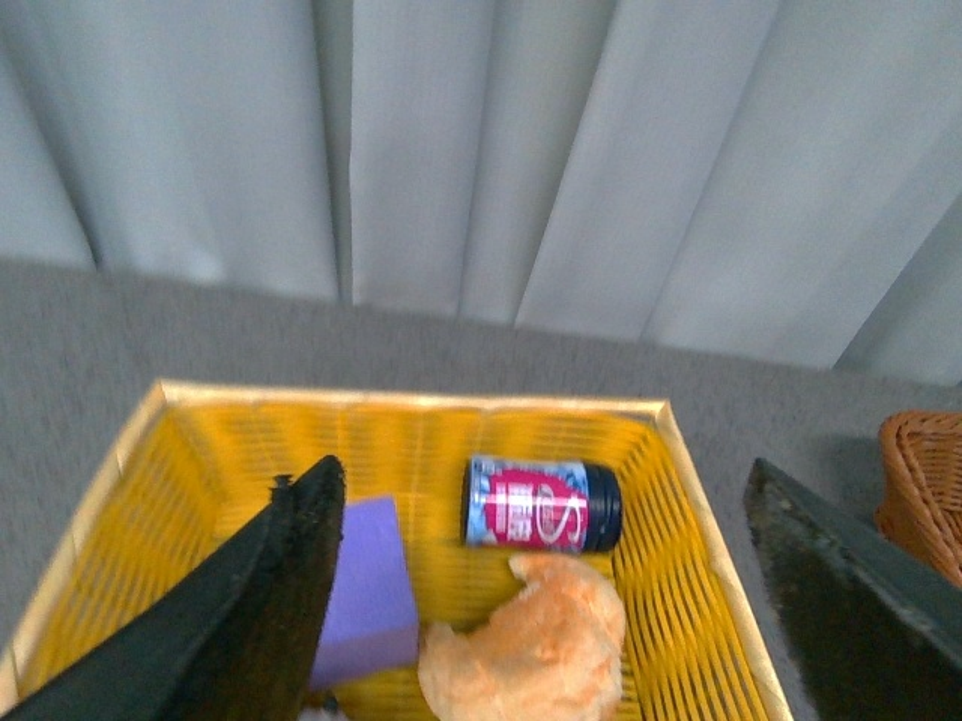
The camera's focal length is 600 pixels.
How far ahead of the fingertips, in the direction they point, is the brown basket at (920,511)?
Approximately 6.1 in.
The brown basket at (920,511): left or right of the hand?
Right, judging by the image.
